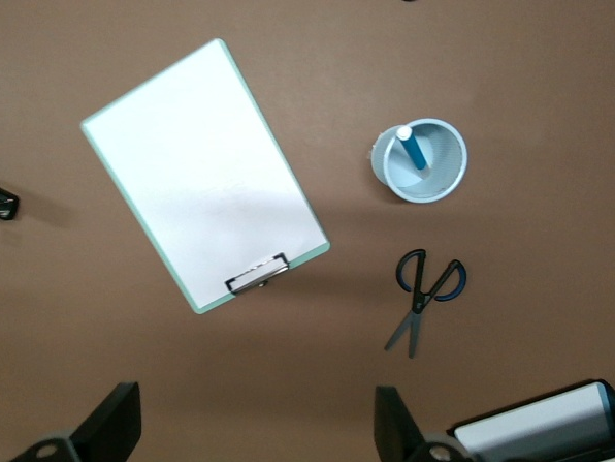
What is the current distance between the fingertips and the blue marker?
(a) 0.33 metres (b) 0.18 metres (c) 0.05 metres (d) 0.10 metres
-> a
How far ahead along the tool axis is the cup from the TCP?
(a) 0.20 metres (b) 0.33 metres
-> b
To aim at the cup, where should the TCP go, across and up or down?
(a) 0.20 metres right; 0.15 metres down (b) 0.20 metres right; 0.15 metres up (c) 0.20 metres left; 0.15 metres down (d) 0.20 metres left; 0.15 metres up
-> b
